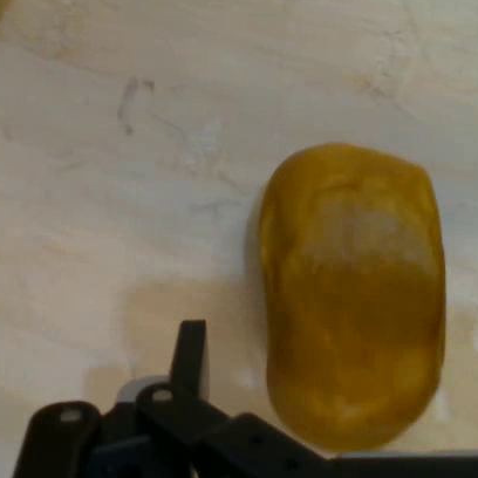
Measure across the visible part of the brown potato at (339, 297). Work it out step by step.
Physical span: about 5.3 cm
Edge pixels: (266, 302), (445, 290)
Span in pixels = sqrt((445 - 266)^2 + (302 - 290)^2) = 179 px
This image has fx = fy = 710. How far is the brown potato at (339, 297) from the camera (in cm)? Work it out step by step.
Distance from the camera = focal length * physical span / span in pixels = 710 * 5.3 / 179 = 21.0 cm
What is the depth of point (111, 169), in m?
0.276
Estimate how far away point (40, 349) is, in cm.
26.8
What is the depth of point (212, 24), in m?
0.279
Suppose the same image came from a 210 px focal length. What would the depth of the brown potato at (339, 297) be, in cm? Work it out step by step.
Distance from the camera = focal length * physical span / span in pixels = 210 * 5.3 / 179 = 6.2 cm
